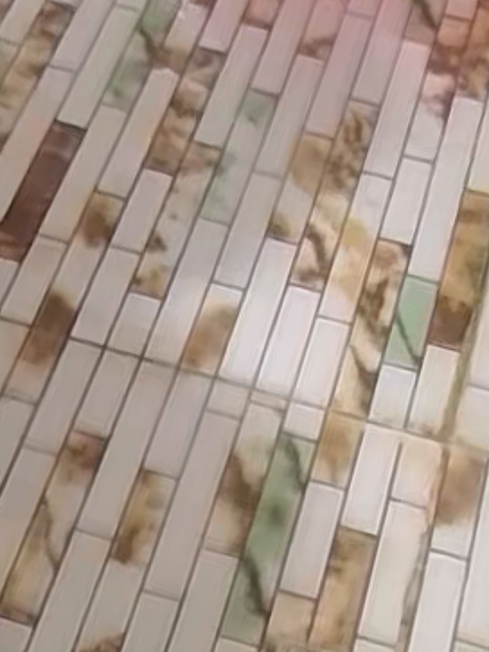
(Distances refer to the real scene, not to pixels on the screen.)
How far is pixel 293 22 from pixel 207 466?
0.778 ft

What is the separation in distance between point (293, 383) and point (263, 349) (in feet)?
0.065

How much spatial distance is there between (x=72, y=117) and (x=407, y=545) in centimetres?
24.5

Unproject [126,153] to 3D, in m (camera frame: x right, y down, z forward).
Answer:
(-0.053, -0.078, 0.471)

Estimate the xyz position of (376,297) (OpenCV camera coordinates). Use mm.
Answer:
(56, -12, 440)

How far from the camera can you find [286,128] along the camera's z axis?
479 millimetres

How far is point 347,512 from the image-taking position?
0.394 m

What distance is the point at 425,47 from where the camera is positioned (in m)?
0.508

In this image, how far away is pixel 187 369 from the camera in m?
0.421

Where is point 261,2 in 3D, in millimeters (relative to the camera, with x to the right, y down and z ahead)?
(9, -162, 520)

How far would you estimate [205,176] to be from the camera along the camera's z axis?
46.5 centimetres

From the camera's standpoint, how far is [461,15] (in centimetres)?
51.7

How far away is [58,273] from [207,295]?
0.063 m

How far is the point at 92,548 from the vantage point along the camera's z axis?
0.386 metres

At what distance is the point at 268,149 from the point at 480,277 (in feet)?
0.366

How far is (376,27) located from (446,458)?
0.228 meters

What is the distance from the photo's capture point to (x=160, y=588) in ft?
1.246

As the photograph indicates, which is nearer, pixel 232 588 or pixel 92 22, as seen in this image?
pixel 232 588

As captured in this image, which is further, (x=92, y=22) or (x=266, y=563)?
(x=92, y=22)

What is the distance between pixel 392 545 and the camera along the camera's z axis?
0.388m
